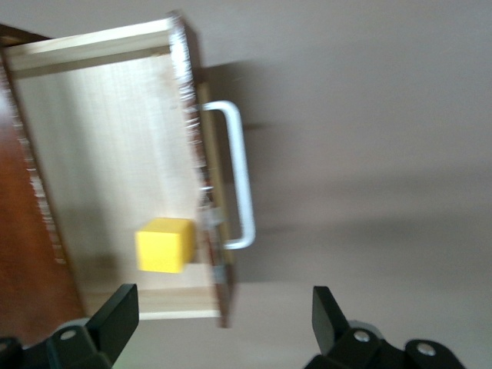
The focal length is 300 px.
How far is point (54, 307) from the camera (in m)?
0.33
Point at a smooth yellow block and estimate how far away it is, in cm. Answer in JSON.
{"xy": [164, 242], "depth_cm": 33.6}
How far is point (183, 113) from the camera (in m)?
0.35
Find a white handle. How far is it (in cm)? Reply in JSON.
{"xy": [227, 108], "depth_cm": 31.2}
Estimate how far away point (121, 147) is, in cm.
36.7
